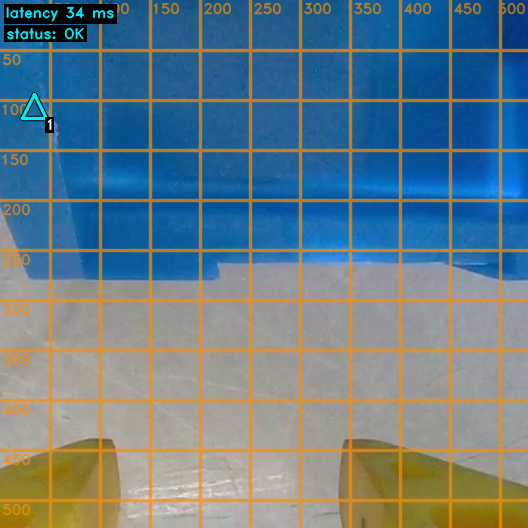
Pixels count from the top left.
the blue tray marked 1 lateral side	left
